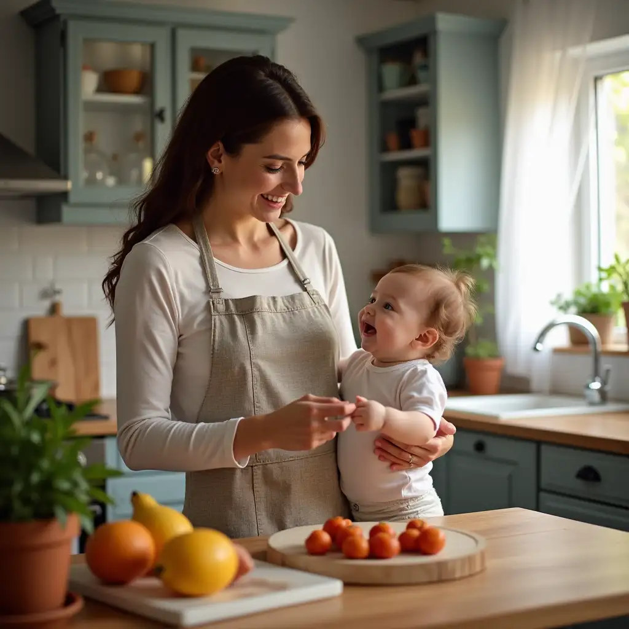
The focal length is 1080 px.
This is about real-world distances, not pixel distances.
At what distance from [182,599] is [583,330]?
2910 mm

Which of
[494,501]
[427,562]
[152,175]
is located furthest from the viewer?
[494,501]

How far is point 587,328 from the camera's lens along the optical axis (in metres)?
4.05

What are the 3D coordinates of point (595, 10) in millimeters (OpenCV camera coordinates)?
(1082, -1169, 4145)

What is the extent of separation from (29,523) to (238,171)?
40.2 inches

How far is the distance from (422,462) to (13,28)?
9.89 ft

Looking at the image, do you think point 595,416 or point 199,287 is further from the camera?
point 595,416

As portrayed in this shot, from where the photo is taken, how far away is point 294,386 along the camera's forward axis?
220cm

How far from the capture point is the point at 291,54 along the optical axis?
488 centimetres

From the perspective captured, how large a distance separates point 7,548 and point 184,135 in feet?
3.65

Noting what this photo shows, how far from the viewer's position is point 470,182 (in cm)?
465

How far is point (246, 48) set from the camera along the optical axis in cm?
440

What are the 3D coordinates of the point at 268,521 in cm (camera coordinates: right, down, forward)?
(-9, 41, 214)

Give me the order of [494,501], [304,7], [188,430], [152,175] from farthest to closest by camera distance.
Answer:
[304,7] > [494,501] > [152,175] > [188,430]

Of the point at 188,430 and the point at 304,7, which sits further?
the point at 304,7

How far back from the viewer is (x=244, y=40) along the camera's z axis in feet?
14.4

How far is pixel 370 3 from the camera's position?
508cm

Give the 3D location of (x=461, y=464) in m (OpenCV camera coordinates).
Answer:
(0.54, 0.55, 3.95)

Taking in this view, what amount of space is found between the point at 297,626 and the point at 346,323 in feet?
3.65

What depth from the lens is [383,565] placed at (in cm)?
156

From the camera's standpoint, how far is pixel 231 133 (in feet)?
7.07

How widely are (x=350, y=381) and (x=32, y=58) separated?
2.71 m
